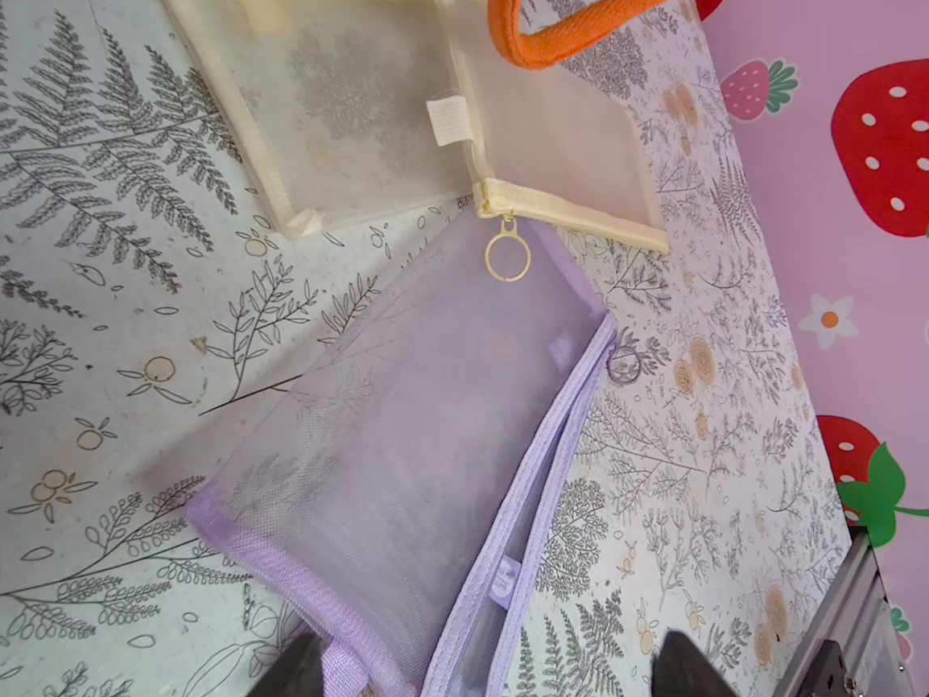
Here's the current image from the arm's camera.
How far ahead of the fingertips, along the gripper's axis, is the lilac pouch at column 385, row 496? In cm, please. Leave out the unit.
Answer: 11.2
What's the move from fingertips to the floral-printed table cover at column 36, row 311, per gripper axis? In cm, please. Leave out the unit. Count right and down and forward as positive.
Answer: [-13.8, -2.4, +8.5]
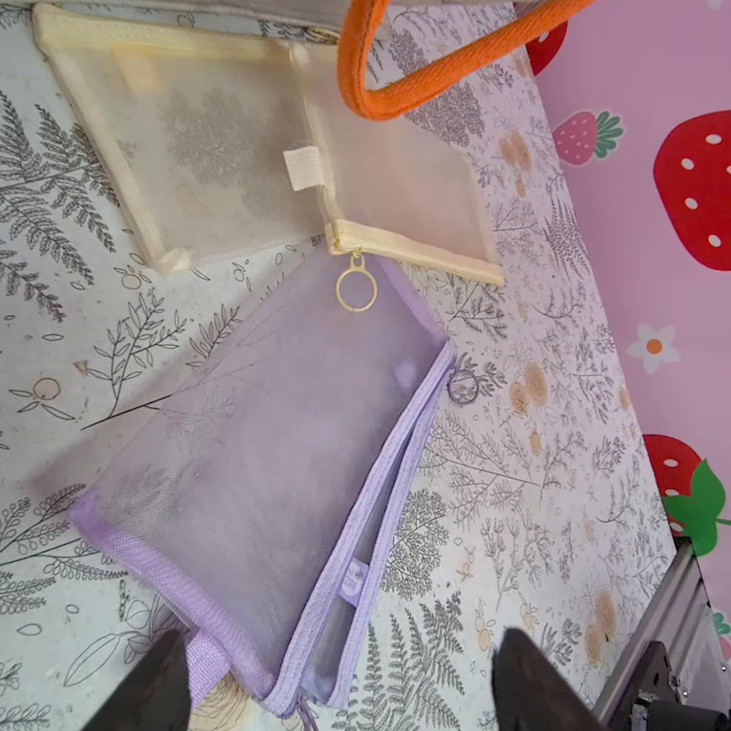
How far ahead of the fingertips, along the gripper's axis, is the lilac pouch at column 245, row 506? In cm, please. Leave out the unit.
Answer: 11.6
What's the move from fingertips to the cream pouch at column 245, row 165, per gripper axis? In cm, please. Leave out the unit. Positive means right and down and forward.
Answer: [-5.9, -5.4, +23.4]
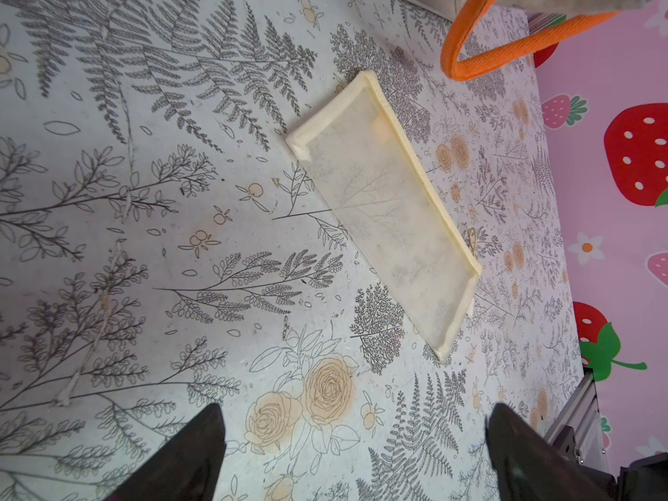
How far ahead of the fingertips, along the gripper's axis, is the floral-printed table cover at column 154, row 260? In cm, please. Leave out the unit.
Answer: 6.0
